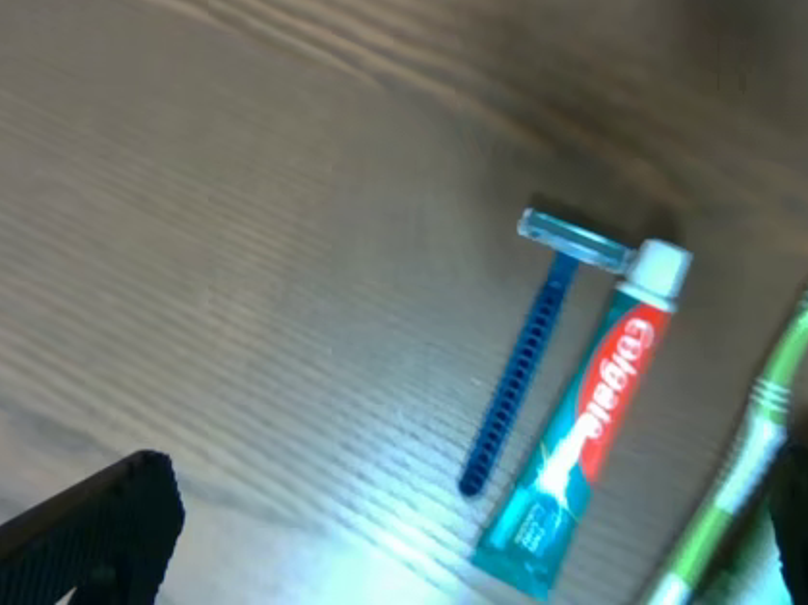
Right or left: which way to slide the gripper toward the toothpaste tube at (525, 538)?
right
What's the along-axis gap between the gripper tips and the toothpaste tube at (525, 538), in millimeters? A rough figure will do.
98
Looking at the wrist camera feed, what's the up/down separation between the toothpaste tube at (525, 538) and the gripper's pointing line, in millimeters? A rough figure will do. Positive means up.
-130
